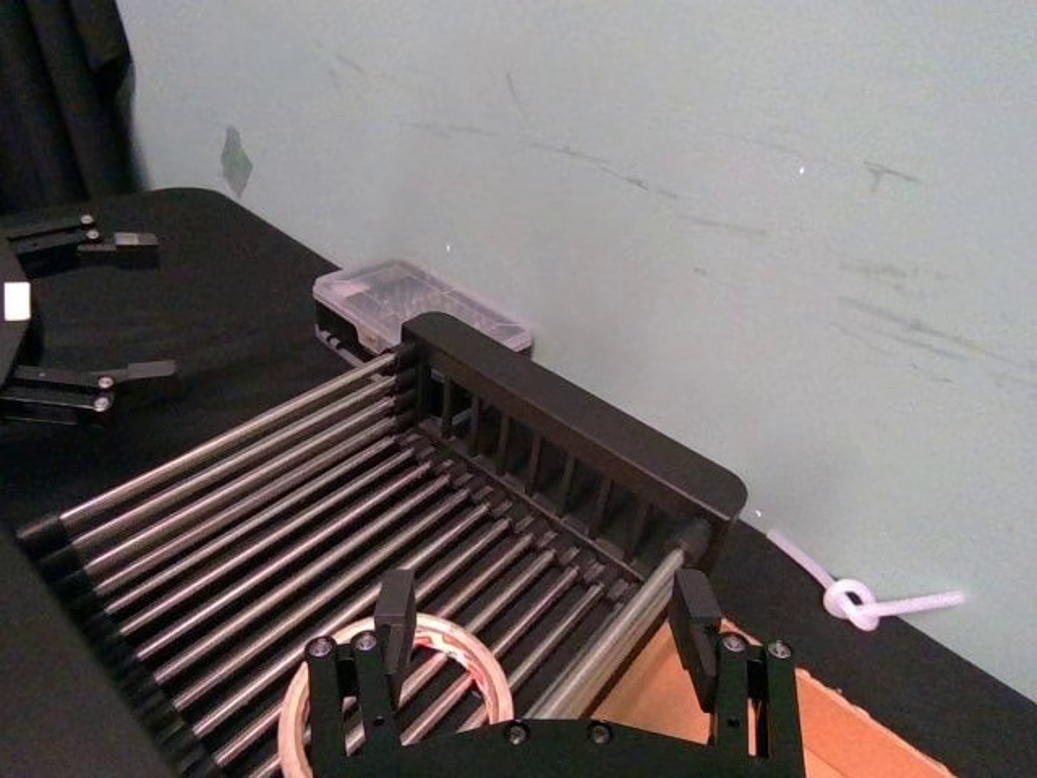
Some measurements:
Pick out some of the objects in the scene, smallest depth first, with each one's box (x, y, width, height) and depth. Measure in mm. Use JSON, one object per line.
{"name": "orange cardboard box", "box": [595, 626, 356, 152], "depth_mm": 271}
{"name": "copper ring", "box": [277, 613, 237, 165], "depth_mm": 289}
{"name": "black metal roller rack", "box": [18, 314, 729, 462], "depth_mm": 367}
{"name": "clear plastic case", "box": [313, 261, 220, 94], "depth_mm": 468}

